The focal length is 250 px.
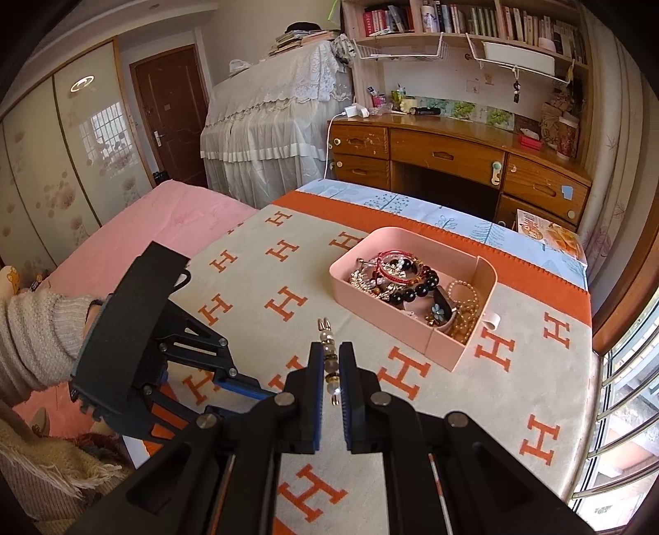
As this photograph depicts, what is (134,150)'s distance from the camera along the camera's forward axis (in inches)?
66.27

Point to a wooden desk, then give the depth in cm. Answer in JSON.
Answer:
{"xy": [449, 157], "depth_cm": 79.4}

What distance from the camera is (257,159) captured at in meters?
1.445

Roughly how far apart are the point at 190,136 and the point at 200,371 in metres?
3.411

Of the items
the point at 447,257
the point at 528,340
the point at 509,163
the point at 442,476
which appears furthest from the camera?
the point at 509,163

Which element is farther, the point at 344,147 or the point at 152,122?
the point at 152,122

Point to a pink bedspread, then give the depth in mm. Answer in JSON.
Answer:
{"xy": [164, 222], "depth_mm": 951}

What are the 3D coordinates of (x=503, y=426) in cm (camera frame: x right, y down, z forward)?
(16.6, 13.7, 17.0)

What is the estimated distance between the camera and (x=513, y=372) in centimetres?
20.6

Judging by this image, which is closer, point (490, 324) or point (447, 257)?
point (490, 324)

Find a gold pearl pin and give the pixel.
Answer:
(328, 354)

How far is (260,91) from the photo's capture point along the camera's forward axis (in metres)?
1.244

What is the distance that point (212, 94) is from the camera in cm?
168.0

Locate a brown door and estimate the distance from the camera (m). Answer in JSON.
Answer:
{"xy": [172, 114], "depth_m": 2.136}

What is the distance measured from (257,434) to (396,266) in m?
0.290

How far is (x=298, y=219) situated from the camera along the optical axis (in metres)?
0.483

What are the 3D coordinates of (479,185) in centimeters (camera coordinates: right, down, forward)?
(62.7, -41.2, 86.6)

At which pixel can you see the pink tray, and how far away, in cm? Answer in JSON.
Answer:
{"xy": [411, 326], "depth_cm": 23.5}

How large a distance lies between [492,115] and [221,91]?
6.827 feet

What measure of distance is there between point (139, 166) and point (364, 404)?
288.2 centimetres

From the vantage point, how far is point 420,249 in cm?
32.9

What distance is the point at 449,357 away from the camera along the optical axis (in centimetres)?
21.6
